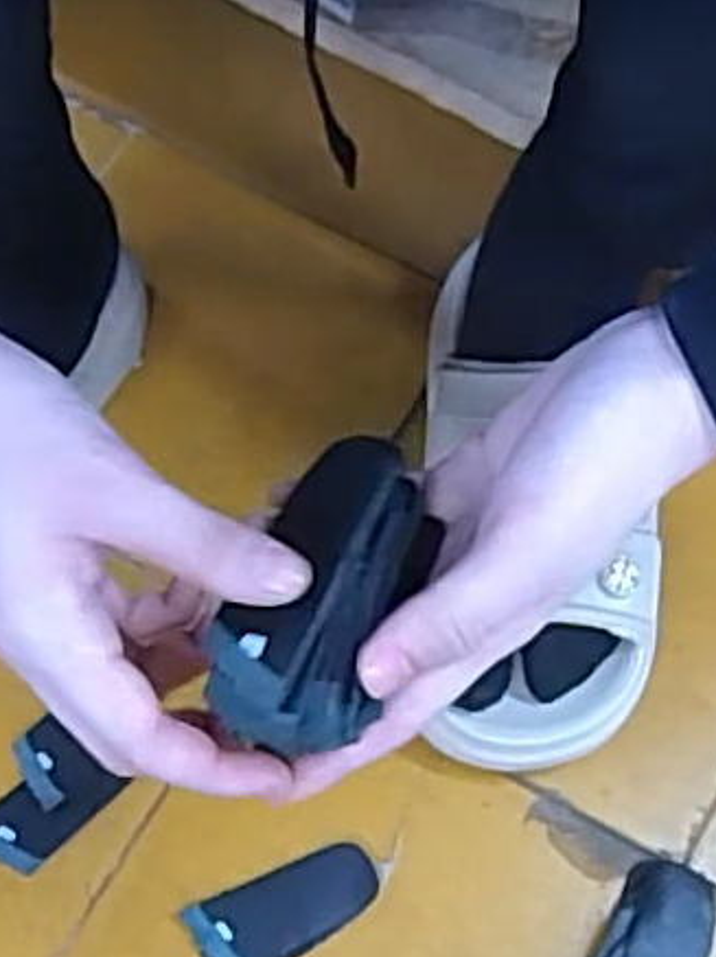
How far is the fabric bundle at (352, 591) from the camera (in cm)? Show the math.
Edge pixels: (375, 435), (261, 752)
Actual span ≈ 9.0 cm
Span in pixels = √((375 − 261)² + (752 − 435)²) = 337 px
Focal length ≈ 1330 px
Distance from the camera = focal length × actual span / span in pixels = 1330 × 9.0 / 337 = 35.5 cm
